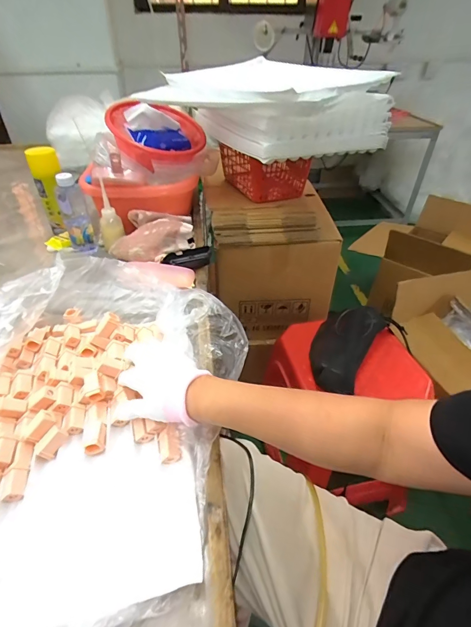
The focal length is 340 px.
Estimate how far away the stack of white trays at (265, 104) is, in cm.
73.7
